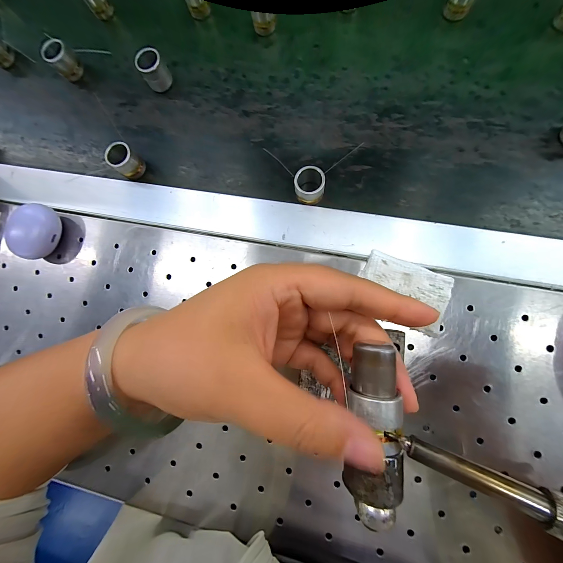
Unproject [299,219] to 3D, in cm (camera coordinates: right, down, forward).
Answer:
(1.6, -5.5, 21.3)

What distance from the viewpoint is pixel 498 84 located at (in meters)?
0.207

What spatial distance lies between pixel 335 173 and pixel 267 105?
0.318ft

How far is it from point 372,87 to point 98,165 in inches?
11.02

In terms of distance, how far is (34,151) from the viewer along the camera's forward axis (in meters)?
0.254

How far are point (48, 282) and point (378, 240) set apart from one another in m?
0.320

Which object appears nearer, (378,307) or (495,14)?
(378,307)

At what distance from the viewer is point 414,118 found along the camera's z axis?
8.37 inches

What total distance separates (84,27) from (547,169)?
479 millimetres

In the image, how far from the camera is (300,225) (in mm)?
213

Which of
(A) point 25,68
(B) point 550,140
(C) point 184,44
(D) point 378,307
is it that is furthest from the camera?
(A) point 25,68

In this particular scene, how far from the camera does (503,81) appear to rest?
0.207m

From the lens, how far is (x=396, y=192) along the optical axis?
0.206m

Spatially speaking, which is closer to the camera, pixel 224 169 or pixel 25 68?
pixel 224 169

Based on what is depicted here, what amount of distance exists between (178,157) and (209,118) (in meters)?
0.050

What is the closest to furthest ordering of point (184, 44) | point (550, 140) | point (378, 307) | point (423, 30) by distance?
point (378, 307), point (550, 140), point (423, 30), point (184, 44)

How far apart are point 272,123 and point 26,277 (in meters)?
0.288

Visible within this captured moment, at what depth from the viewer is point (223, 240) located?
0.221m

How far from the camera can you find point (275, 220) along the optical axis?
0.215 m

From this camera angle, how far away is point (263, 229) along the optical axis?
0.216m

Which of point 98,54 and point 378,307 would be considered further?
point 98,54

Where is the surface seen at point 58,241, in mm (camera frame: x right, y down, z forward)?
(-218, -39, 234)

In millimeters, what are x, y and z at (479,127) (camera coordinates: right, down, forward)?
(170, -132, 207)
